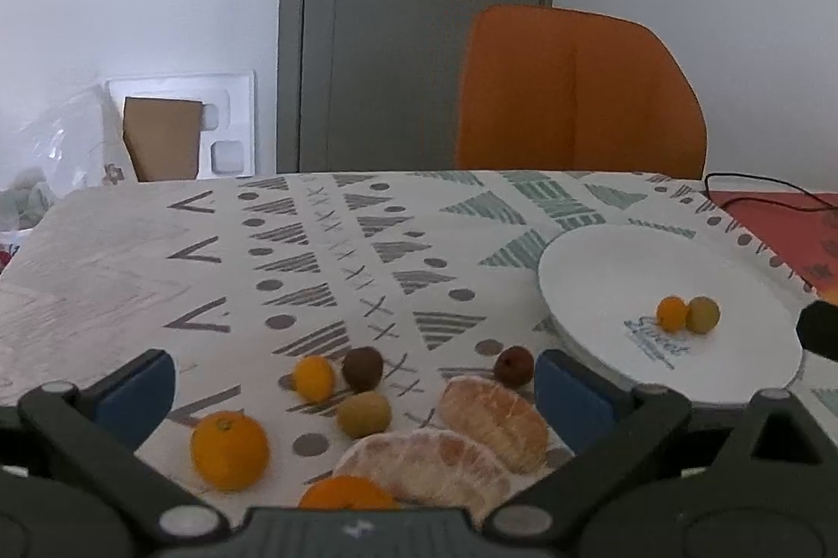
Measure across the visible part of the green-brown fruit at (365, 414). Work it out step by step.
Real size ≈ 2.8 cm
Edge pixels: (338, 422), (390, 407)
Size in pixels = √((390 - 338)² + (422 - 407)²) = 54 px
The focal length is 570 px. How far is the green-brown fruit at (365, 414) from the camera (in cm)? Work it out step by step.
Distance from the camera = focal length × real size / size in pixels = 570 × 2.8 / 54 = 29.6 cm
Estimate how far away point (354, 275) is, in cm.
41.1
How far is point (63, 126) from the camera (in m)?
1.46
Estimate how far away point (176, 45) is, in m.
1.60
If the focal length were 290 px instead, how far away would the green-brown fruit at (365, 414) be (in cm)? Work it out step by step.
Distance from the camera = focal length × real size / size in pixels = 290 × 2.8 / 54 = 15.0 cm
